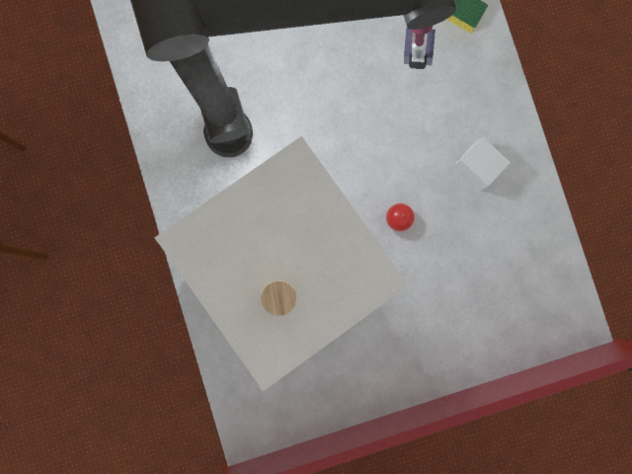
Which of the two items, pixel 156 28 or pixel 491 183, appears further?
pixel 491 183

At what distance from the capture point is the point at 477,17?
5.404 feet

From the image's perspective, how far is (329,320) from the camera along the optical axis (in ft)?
3.610

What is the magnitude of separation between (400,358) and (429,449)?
3.306 feet

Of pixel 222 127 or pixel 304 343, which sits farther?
pixel 222 127

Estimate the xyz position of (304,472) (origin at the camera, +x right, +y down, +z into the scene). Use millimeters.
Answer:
(-21, 444, 1382)

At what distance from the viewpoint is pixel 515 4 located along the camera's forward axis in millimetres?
2640

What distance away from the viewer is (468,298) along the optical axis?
163.4cm

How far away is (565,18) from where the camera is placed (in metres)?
2.646

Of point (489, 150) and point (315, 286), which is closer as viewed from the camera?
point (315, 286)

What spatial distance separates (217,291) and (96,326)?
1.511 meters

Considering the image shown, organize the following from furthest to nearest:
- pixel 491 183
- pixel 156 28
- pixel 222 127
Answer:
pixel 491 183
pixel 222 127
pixel 156 28

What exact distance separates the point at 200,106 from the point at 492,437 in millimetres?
1727

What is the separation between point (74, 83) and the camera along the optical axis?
99.69 inches

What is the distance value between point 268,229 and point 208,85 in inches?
9.88

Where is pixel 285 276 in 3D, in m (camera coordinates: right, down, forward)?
(-0.045, 0.060, 1.102)

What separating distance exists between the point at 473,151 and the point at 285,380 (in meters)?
0.644

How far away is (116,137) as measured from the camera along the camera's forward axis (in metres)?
2.524

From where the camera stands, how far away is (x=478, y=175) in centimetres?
158.7

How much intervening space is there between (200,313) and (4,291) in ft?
3.844

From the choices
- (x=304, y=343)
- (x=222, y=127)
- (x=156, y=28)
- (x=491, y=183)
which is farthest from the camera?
(x=491, y=183)

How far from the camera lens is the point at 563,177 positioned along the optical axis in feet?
8.518

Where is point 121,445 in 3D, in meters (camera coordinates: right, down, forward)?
(-0.646, 0.695, 2.440)
